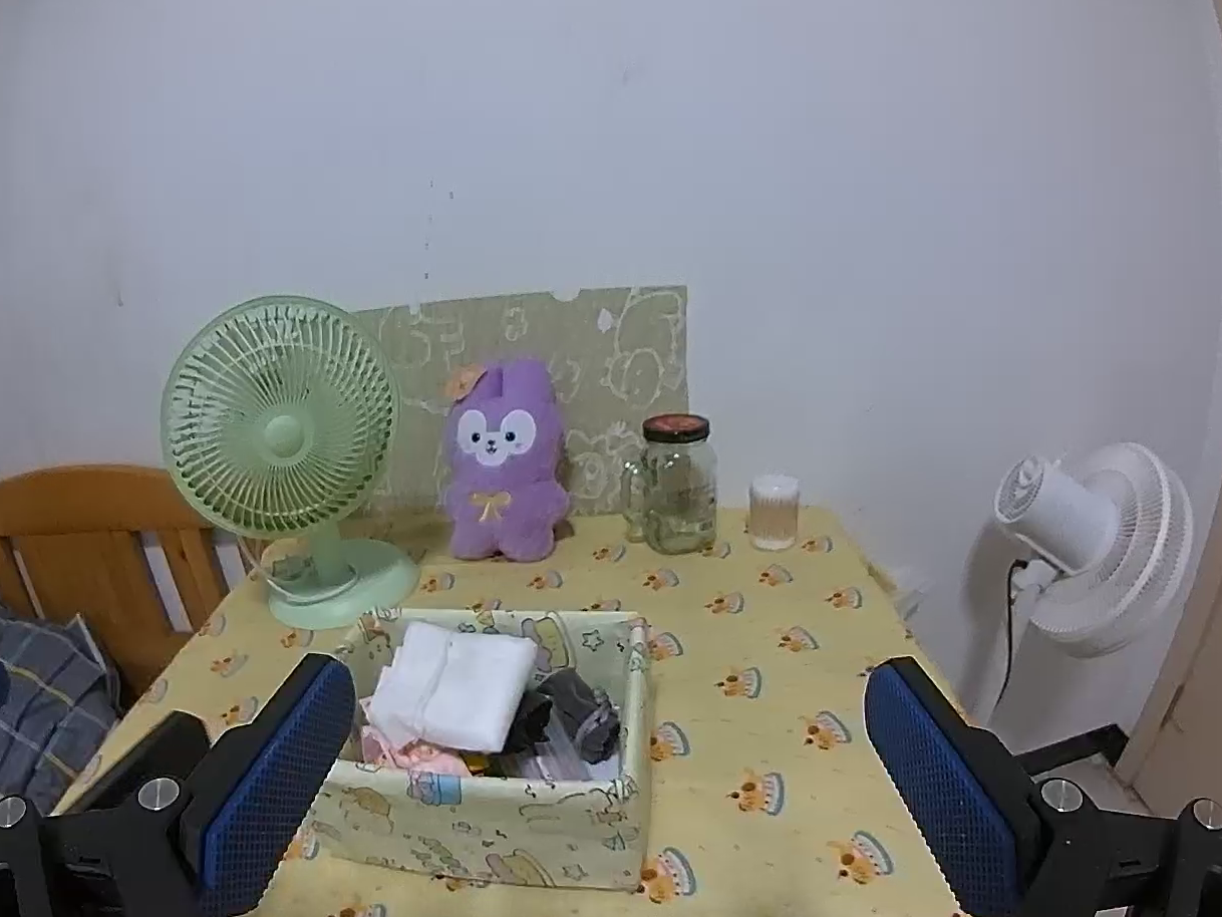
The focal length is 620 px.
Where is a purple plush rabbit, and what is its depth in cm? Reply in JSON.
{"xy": [504, 428], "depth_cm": 66.1}
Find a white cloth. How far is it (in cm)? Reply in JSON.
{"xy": [453, 686], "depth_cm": 32.6}
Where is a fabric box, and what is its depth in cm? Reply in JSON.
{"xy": [465, 827], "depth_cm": 27.3}
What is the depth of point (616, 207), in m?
0.650
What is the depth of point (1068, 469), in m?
0.691
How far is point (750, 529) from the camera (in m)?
0.679
